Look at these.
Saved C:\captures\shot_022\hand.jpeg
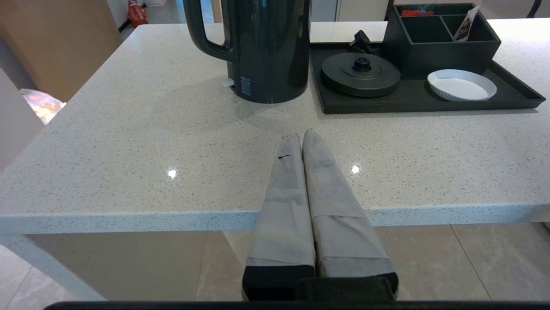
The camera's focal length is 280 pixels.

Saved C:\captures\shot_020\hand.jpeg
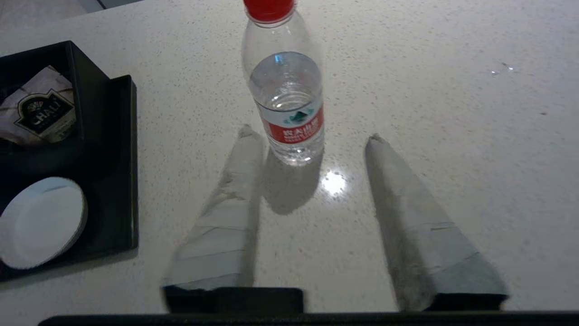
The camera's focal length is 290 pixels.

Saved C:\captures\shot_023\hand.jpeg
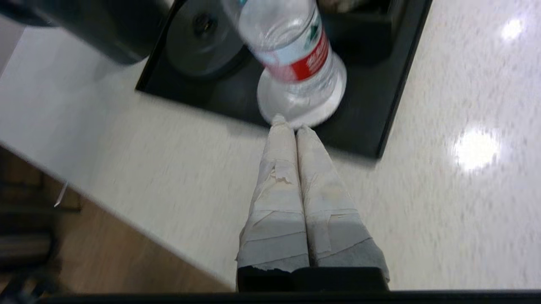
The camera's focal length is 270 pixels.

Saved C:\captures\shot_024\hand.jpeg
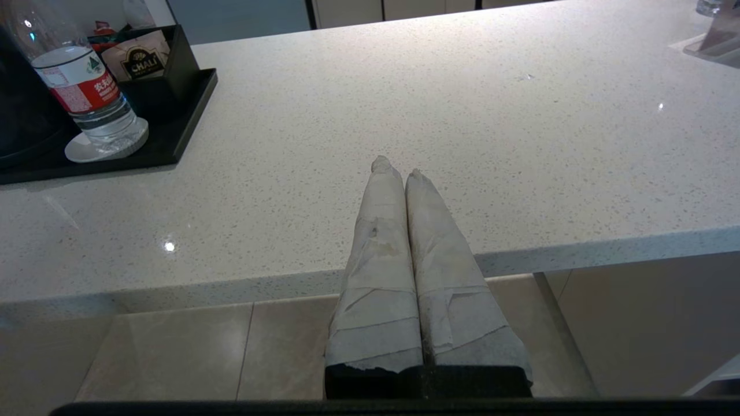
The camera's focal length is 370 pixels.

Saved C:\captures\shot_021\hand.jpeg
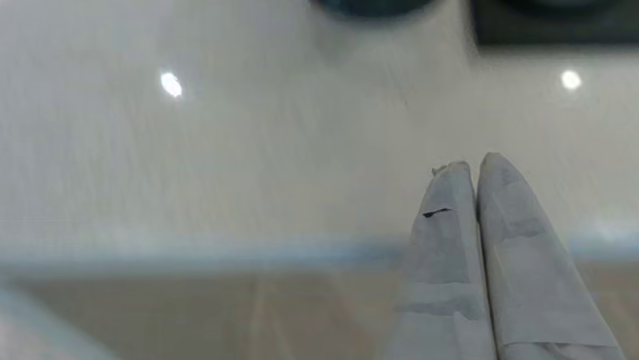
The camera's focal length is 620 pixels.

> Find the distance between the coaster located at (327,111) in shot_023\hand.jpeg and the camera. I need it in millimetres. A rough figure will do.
298 mm
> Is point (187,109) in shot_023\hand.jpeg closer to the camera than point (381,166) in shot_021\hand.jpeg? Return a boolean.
true
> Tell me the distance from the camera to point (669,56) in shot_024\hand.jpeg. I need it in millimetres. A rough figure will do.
554 mm
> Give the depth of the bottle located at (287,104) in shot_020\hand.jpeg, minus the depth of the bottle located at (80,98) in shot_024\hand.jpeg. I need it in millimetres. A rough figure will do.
-195 mm
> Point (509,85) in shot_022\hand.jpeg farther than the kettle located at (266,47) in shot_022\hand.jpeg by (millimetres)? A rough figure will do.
132 mm
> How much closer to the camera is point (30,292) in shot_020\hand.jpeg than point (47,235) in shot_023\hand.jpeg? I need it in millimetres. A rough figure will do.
1177 mm
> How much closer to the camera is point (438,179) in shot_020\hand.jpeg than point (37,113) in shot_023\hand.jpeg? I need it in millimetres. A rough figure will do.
168 mm
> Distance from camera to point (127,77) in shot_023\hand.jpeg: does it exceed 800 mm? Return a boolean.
false
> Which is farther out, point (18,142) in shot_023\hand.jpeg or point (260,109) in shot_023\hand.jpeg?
point (18,142) in shot_023\hand.jpeg
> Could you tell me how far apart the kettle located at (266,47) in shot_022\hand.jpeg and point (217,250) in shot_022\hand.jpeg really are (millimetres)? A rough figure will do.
991 mm
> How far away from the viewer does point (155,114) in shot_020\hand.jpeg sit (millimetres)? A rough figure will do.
402 mm
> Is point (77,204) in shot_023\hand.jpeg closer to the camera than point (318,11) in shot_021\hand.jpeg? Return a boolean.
false
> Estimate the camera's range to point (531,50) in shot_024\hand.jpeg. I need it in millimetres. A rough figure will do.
603 mm
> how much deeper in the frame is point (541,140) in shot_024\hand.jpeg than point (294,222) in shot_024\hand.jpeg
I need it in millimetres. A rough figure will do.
60 mm
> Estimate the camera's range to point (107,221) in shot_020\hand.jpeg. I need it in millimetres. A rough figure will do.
340 mm
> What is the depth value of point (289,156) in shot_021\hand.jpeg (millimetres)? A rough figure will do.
484 mm
